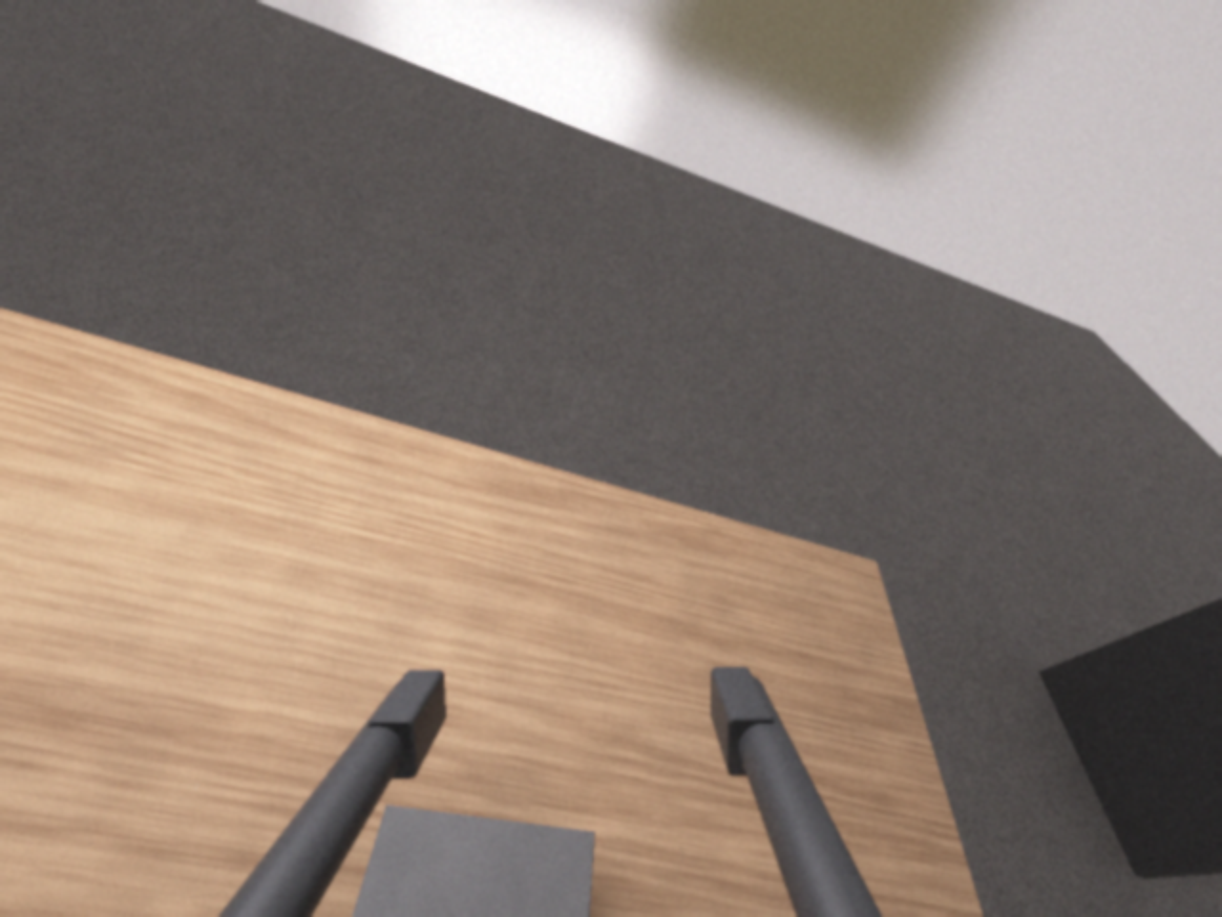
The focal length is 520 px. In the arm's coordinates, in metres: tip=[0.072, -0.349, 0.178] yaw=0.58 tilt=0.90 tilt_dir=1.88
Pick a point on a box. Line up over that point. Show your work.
Box: pixel (474, 868)
Spot straight below the gripper: (473, 825)
Error right in the image ≈ -0.003 m
Error up in the image ≈ -0.022 m
Image right, in the arm's axes = (cos(yaw), sin(yaw)) = (cos(0.58), sin(0.58)) = (0.836, 0.548)
Image up, in the arm's axes = (-sin(yaw), cos(yaw)) = (-0.548, 0.836)
Move = error right * image right + error up * image up = -0.003 * (0.836, 0.548) + (-0.022) * (-0.548, 0.836) = (0.010, -0.020) m
New position = tip + move = (0.072, -0.349) + (0.010, -0.020) = (0.082, -0.369) m
Distance to move = sqrt(0.010^2 + (-0.020)^2) = 0.022 m
Lined up before moving (within 0.02 m)? 0.022 >= 0.02, so no
